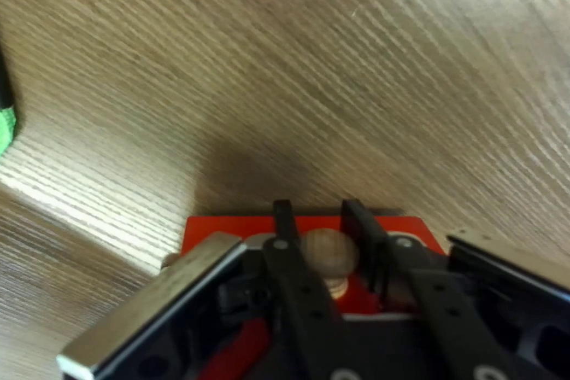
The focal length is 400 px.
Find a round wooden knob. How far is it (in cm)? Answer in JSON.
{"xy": [329, 253], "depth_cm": 14.5}
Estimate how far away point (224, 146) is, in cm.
18.9
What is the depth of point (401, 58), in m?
0.169
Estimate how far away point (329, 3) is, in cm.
15.8
